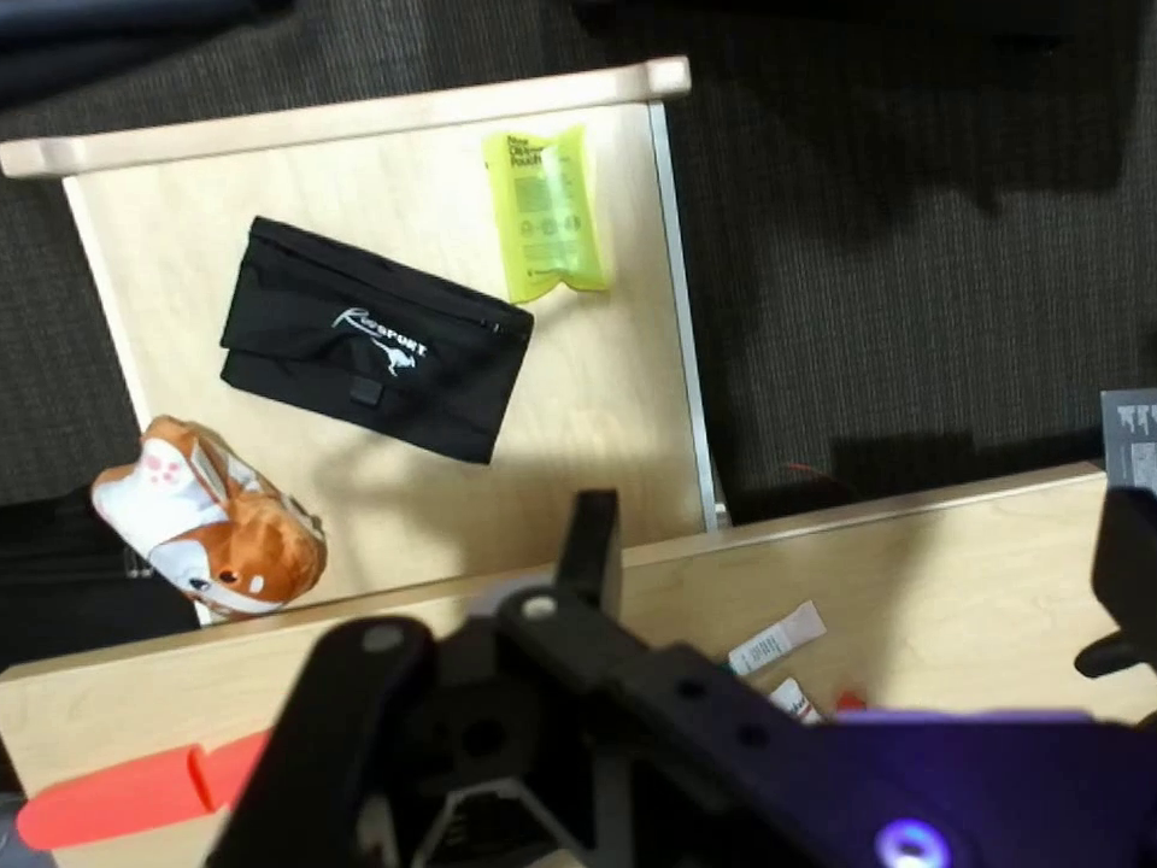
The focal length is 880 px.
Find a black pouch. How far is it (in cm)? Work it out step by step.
Pixel: (373, 338)
Endpoints: (231, 296), (513, 388)
Span in pixels = sqrt((513 - 231)^2 + (388 - 296)^2) = 297 px
Real span ≈ 16.8 cm
Distance = focal length * real span / span in pixels = 880 * 16.8 / 297 = 49.8 cm
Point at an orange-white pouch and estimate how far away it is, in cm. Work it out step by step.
Pixel: (217, 518)
Endpoints: (137, 459), (298, 597)
Span in pixels = sqrt((298 - 137)^2 + (597 - 459)^2) = 212 px
Real span ≈ 12.2 cm
Distance = focal length * real span / span in pixels = 880 * 12.2 / 212 = 50.6 cm
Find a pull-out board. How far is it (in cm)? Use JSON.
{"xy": [610, 410], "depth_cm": 56.7}
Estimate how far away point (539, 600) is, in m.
0.116
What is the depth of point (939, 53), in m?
1.163
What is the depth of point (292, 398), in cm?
53.8
